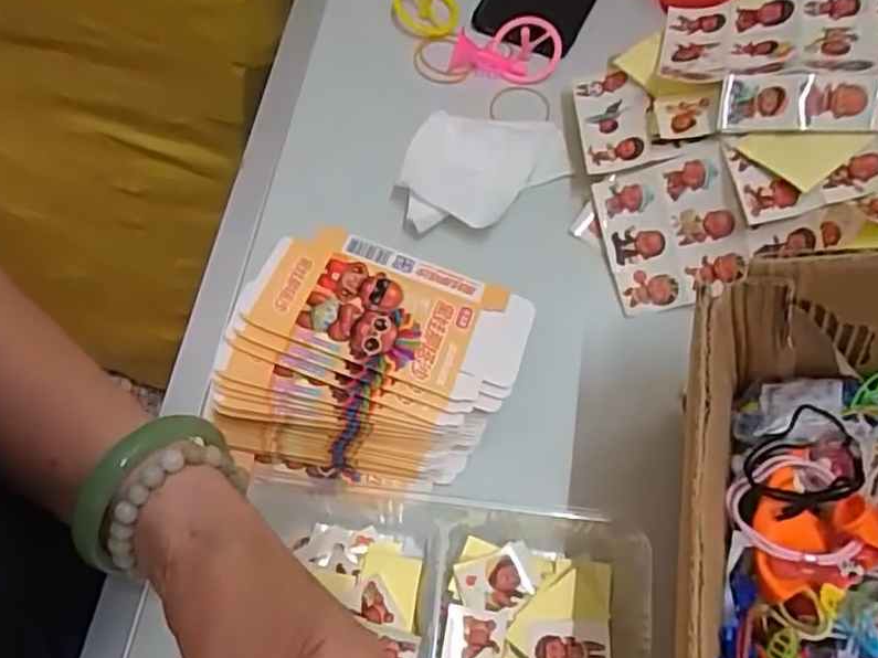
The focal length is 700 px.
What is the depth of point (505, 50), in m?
0.49
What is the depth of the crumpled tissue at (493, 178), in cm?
45.9
